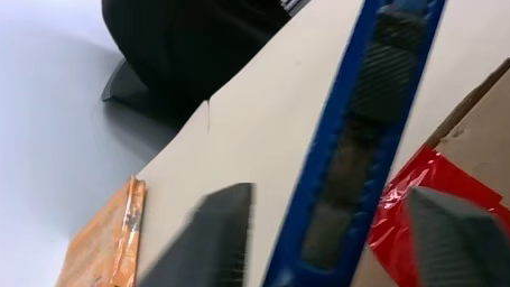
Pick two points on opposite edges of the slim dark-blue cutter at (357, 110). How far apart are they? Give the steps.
Physical size: about 1.7 cm
Edge pixels: (328, 100), (404, 127)
Apparent size = sqrt((404 - 328)^2 + (127 - 100)^2) = 81 px
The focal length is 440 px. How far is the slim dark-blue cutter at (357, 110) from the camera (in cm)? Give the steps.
Depth = focal length * physical size / apparent size = 440 * 1.7 / 81 = 9.2 cm
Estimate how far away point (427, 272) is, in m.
0.101
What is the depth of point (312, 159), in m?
0.089
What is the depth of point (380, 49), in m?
0.091
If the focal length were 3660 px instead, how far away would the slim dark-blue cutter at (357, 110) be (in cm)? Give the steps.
Depth = focal length * physical size / apparent size = 3660 * 1.7 / 81 = 76.8 cm
